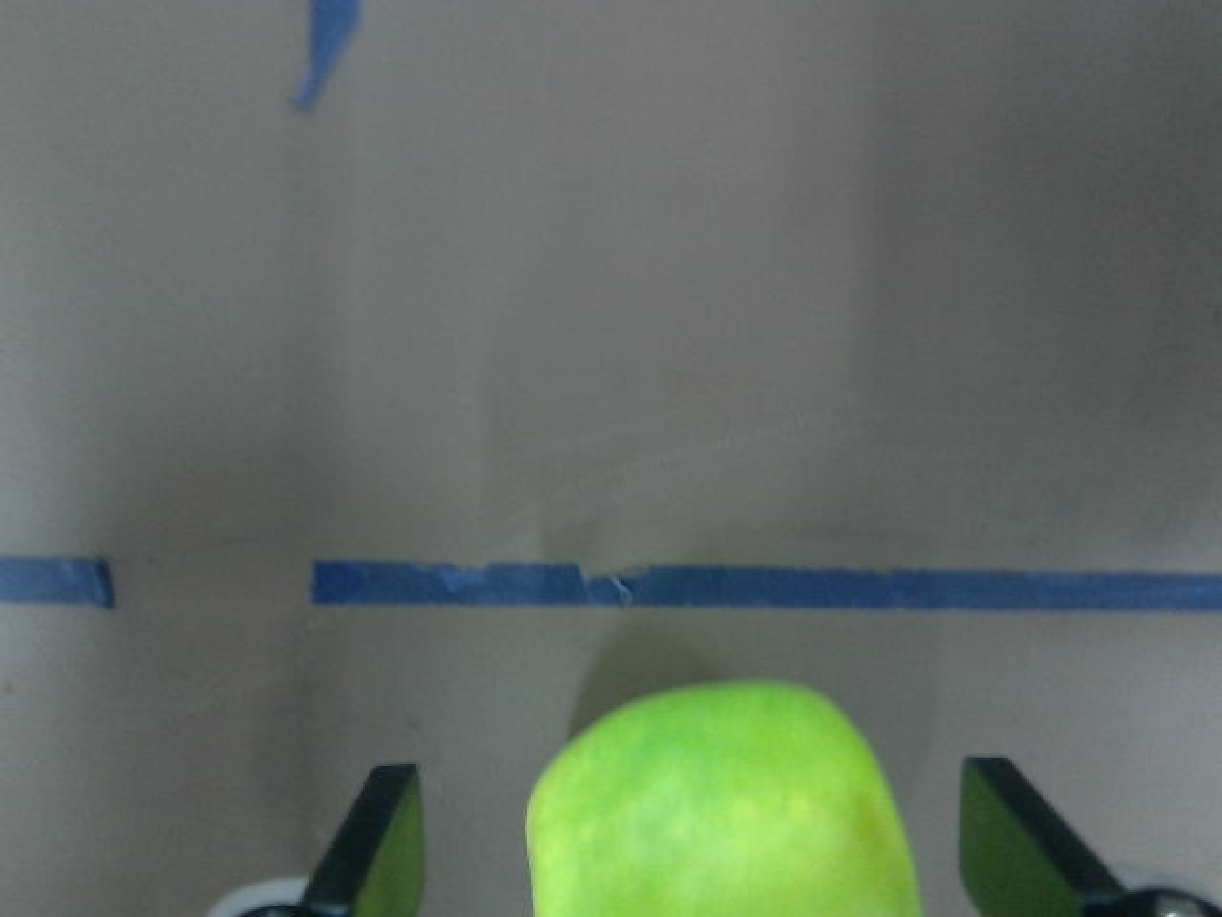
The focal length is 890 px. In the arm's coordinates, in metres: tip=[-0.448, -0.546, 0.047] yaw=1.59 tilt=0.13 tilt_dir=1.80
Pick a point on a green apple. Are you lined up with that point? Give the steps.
Green apple: pixel (732, 797)
Where the gripper would land: (660, 725)
Offset right in the picture: about 0.012 m
Offset up in the picture: about -0.010 m
Picture right, in the arm's axes = (cos(yaw), sin(yaw)) = (cos(1.59), sin(1.59)) = (-0.019, 1.000)
Picture up, in the arm's axes = (-sin(yaw), cos(yaw)) = (-1.000, -0.019)
Move = offset right * picture right + offset up * picture up = 0.012 * (-0.019, 1.000) + (-0.010) * (-1.000, -0.019) = (0.010, 0.012) m
Goal = tip + move = (-0.448, -0.546) + (0.010, 0.012) = (-0.438, -0.534) m
Length of the move = sqrt(0.010^2 + 0.012^2) = 0.016 m
Lined up (within 0.02 m)? 0.016 < 0.02, so yes
